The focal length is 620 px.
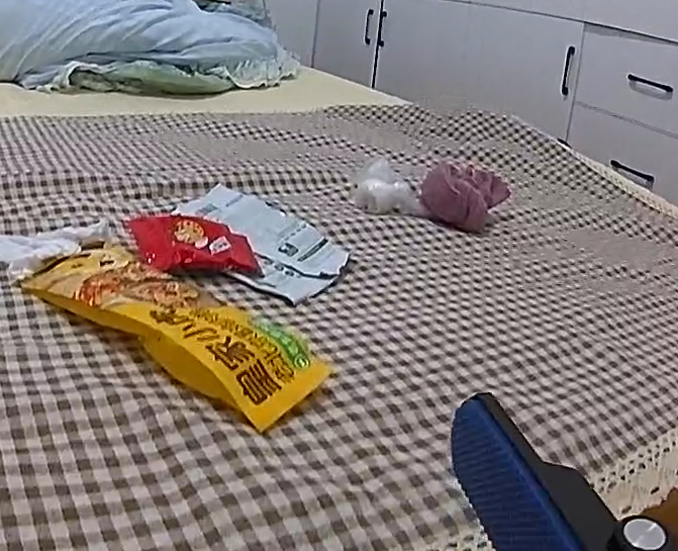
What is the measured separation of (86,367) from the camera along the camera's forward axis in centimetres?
31.7

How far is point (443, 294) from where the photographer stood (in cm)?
49.7

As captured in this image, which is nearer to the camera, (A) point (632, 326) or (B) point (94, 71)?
(A) point (632, 326)

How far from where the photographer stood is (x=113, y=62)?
3.589 ft

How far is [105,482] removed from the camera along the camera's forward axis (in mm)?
243

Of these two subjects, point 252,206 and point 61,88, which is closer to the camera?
point 252,206

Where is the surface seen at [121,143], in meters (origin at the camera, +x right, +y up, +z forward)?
(-0.269, 0.166, 0.733)

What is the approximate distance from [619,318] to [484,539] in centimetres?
30.1

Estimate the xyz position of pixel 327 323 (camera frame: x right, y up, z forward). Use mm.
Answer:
(-7, -32, 424)

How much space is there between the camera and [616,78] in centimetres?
131.9

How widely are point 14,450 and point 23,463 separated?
1.1 centimetres

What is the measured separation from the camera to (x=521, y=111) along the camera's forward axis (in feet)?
5.192

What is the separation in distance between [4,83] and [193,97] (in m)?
0.397

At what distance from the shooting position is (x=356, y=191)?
65.4 cm

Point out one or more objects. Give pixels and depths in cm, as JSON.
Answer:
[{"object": "white crumpled tissue", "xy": [33, 247], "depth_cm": 42.3}, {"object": "white wad", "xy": [379, 189], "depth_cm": 63.6}, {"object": "yellow snack bag", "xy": [185, 331], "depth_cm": 32.1}, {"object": "red wrapper", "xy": [192, 242], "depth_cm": 46.4}, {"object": "pale printed packet", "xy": [273, 242], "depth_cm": 52.5}, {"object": "purple cloth ball", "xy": [460, 194], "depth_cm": 61.4}]

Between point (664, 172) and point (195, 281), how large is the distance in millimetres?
1200

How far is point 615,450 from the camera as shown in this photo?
33.6cm

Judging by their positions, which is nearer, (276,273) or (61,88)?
(276,273)
